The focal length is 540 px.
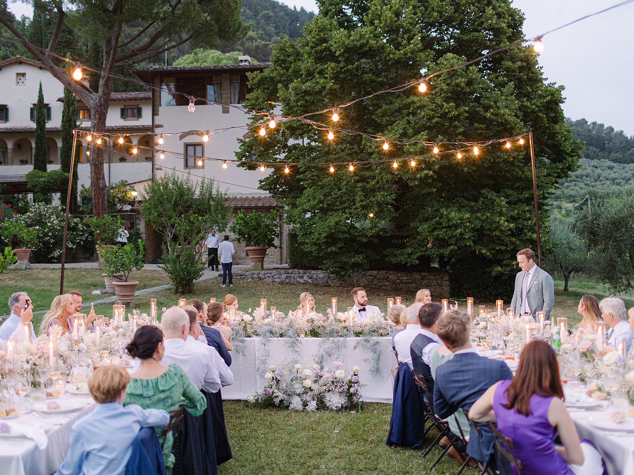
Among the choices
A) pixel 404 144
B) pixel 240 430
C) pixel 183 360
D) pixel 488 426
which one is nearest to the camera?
pixel 488 426

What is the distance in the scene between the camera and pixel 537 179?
1523 centimetres

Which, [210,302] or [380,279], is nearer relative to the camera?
[210,302]

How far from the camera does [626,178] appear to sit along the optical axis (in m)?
39.5

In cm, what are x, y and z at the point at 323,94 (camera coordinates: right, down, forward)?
(19, -411, 1547)

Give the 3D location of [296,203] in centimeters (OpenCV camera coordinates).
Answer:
(-63, -107, 1694)

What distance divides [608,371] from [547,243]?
39.9 feet

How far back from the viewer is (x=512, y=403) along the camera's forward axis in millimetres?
2934

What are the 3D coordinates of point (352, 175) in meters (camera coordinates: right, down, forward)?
(1.01, -1.77, 15.50)

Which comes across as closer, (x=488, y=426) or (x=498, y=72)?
(x=488, y=426)

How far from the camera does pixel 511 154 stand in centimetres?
1462

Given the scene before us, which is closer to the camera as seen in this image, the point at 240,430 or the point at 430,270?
the point at 240,430

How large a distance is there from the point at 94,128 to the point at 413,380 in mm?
18222

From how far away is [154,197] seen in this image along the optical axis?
15.2 metres

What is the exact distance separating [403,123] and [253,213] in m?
7.13

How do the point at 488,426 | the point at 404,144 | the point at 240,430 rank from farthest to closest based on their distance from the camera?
the point at 404,144, the point at 240,430, the point at 488,426

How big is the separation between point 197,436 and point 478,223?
1188 cm

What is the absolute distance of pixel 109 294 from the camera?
51.4 feet

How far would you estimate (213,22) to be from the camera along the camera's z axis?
20.2 metres

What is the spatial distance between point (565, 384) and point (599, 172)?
140 feet

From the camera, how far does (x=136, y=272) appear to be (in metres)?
19.5

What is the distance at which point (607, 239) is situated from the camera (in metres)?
16.8

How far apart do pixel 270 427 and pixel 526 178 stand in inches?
486
